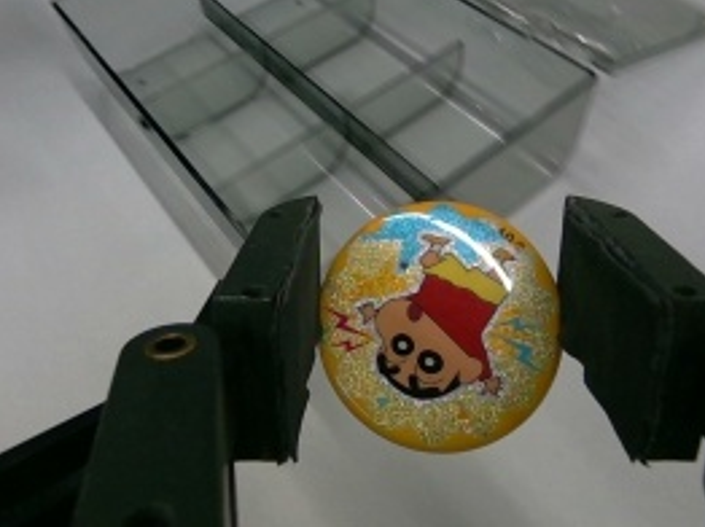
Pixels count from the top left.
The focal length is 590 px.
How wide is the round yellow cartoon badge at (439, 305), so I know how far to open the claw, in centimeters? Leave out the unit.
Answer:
3.5
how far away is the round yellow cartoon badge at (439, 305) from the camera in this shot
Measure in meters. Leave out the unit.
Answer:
0.085
